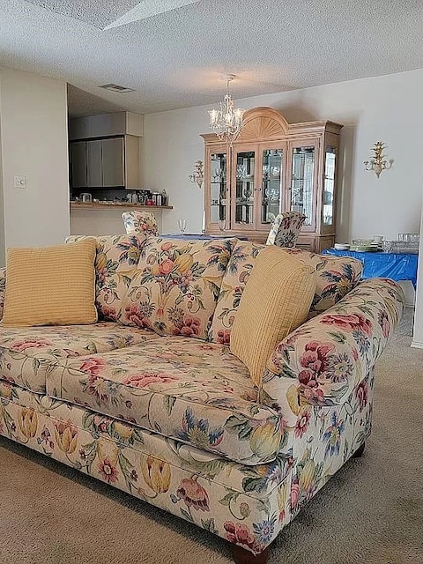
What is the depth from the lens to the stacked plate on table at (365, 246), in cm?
471.9
